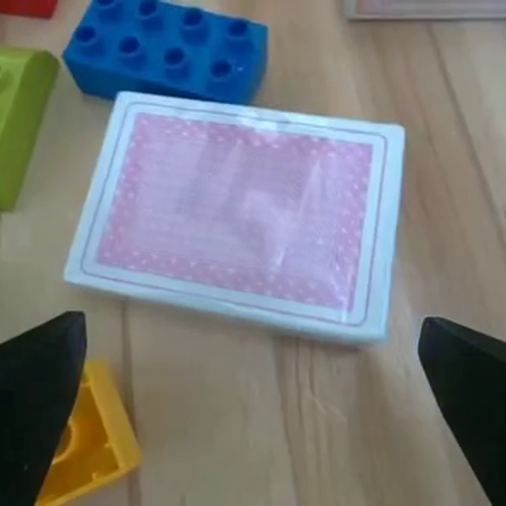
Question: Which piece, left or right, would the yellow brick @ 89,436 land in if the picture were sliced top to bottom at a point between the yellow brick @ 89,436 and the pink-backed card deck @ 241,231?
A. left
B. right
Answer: A

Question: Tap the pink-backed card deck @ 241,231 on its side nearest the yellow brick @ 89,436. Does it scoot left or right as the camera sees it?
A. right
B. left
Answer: A

